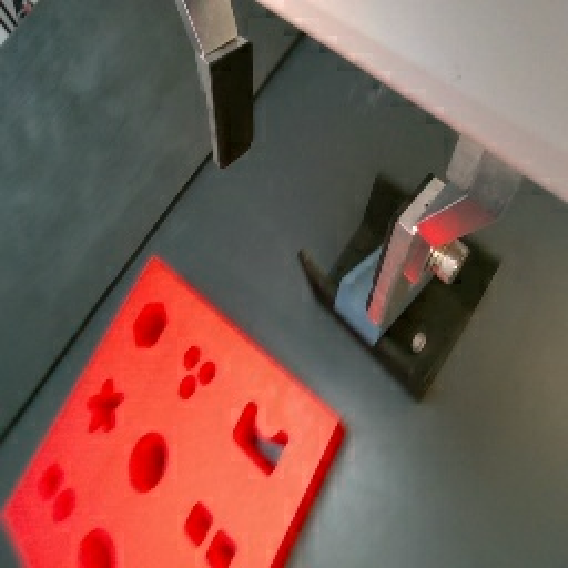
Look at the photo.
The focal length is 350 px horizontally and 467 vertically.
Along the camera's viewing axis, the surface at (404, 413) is 29.4 cm out.
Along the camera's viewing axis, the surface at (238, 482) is 26.9 cm out.
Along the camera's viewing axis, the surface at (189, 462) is 28.5 cm out.
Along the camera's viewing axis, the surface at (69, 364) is 41.7 cm out.
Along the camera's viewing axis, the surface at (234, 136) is 15.6 cm out.
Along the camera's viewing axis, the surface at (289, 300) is 35.7 cm out.
